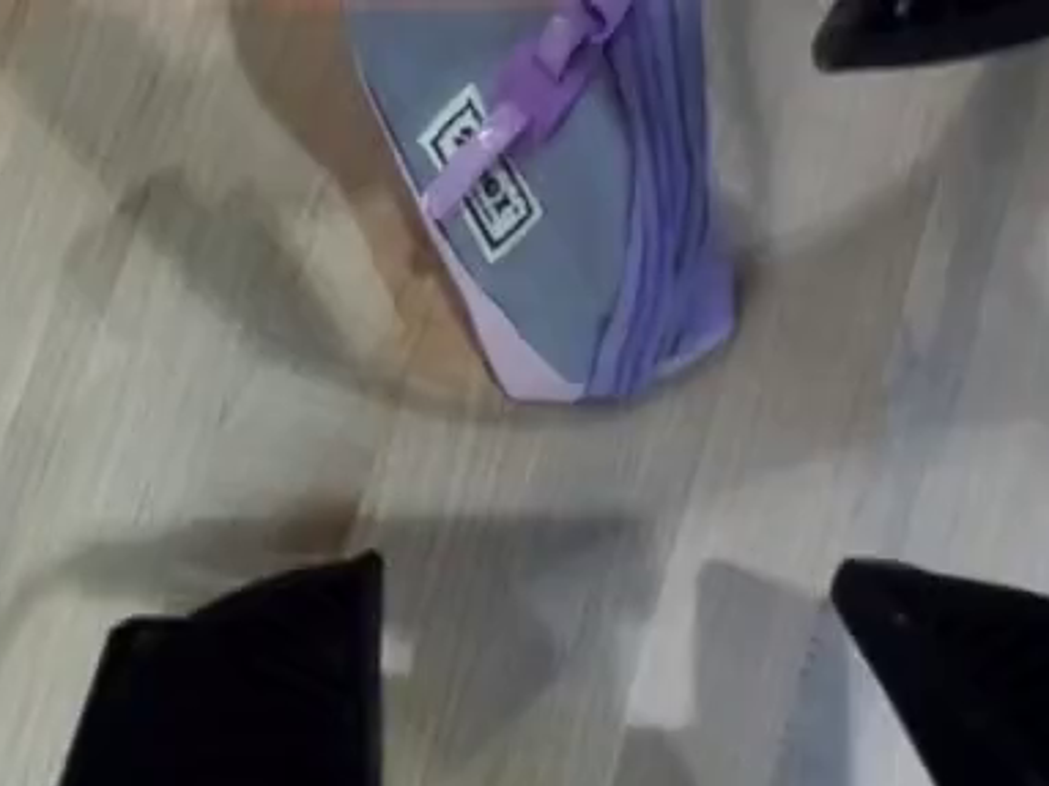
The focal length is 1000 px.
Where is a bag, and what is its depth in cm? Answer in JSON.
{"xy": [538, 99], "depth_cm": 22.9}
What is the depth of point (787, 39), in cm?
31.2
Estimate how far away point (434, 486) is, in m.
0.295
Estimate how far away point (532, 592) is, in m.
0.292
